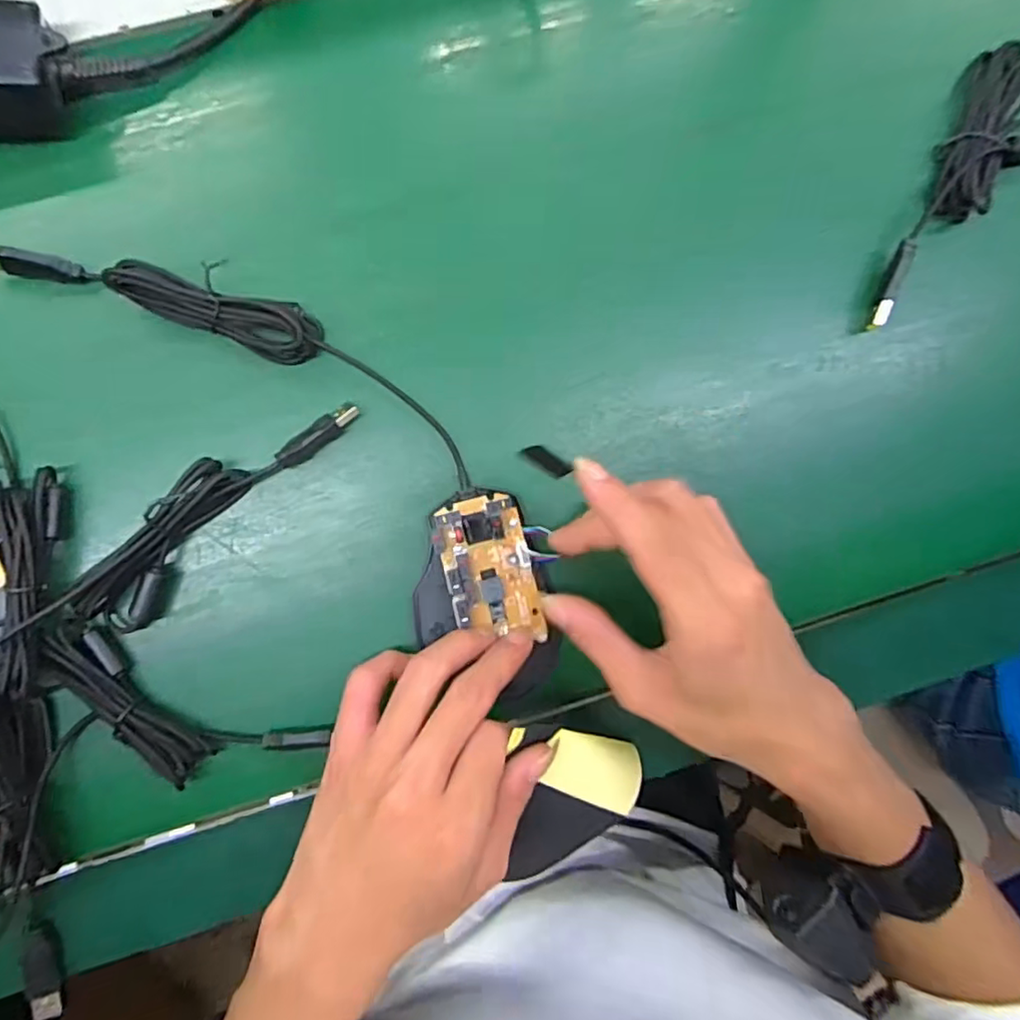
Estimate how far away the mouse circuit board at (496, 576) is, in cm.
32.2
